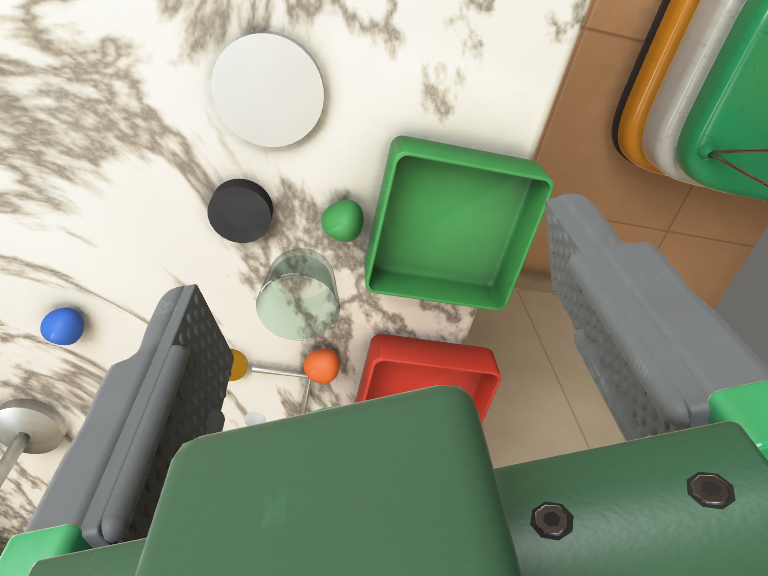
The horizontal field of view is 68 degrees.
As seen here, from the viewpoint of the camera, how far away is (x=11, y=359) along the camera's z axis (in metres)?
0.474

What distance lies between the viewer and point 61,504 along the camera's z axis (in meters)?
0.098

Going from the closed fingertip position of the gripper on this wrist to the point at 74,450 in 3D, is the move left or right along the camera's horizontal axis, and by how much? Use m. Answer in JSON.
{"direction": "left", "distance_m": 0.058}

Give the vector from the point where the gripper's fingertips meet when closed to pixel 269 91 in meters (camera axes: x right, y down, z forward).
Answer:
(-0.071, -0.123, 0.198)

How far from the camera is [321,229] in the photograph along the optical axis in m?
0.424

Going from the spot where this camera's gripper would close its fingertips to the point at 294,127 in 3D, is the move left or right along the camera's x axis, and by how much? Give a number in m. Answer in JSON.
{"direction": "left", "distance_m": 0.057}

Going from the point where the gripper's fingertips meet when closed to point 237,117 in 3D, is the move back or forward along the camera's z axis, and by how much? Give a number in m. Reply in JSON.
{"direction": "forward", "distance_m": 0.206}

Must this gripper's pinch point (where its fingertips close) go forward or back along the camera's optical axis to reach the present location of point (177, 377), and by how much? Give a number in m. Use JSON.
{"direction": "back", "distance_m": 0.033}

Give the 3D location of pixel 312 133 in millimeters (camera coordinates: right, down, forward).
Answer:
(-48, -105, 383)

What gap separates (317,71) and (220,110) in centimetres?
6.7

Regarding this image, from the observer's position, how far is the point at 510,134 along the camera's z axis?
39.1 cm

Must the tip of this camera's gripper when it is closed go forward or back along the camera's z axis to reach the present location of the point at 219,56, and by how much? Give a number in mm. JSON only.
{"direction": "forward", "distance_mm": 185}

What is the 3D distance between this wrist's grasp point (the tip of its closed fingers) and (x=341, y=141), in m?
0.251

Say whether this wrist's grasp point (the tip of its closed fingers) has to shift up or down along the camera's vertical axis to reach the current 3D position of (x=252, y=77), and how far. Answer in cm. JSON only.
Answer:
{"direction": "up", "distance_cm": 13.0}

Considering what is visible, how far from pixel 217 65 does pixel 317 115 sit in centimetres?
6.7

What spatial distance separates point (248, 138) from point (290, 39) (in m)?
0.068

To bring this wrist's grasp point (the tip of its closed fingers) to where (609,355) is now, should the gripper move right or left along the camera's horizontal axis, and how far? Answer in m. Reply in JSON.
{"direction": "right", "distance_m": 0.049}

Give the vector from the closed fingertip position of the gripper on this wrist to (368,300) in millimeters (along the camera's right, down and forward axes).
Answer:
(-11, 11, 303)

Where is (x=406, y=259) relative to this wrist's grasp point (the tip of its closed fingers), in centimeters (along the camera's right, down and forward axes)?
(1.9, -2.1, 28.0)

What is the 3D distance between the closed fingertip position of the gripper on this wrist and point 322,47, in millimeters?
248
